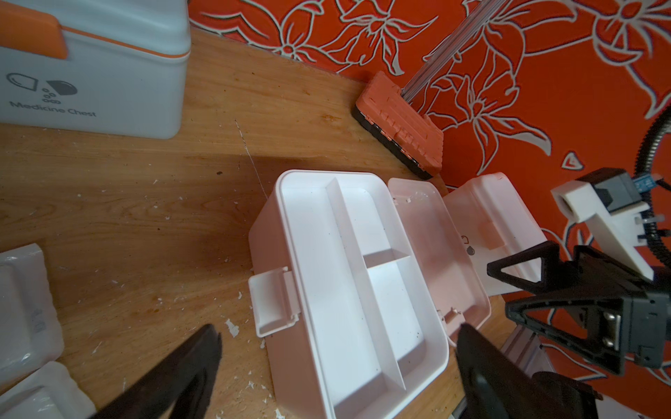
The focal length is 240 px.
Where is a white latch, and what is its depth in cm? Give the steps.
Position in the image: (273, 294)
Edge pixels: (252, 306), (297, 296)
Span in the image = √((297 - 252)² + (306 - 296)²) = 46 px
Actual span ≈ 3.9 cm
Distance = focal length · actual span / span in the image = 240 · 3.9 / 46 = 20.3 cm
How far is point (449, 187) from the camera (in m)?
0.763
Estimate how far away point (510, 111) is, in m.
0.616
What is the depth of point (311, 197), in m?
0.269
